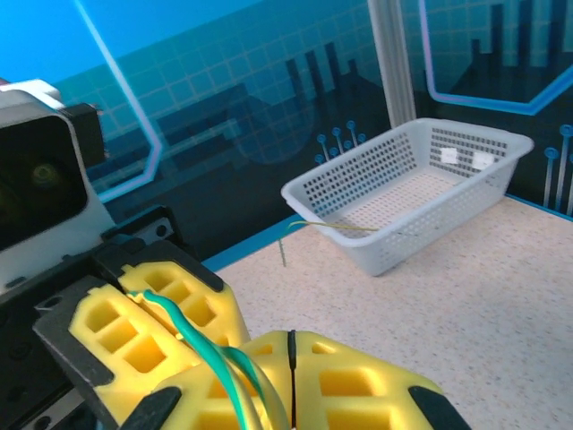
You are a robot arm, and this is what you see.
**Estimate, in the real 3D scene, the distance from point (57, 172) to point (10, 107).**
About 2.4 cm.

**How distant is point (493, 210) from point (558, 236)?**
approx 10.2 cm

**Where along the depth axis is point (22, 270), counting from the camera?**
12.8 cm.

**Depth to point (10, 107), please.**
10.6 cm, roughly.

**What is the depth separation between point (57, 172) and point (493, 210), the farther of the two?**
The gap is 45.7 cm.

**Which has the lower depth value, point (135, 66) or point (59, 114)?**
That would be point (59, 114).

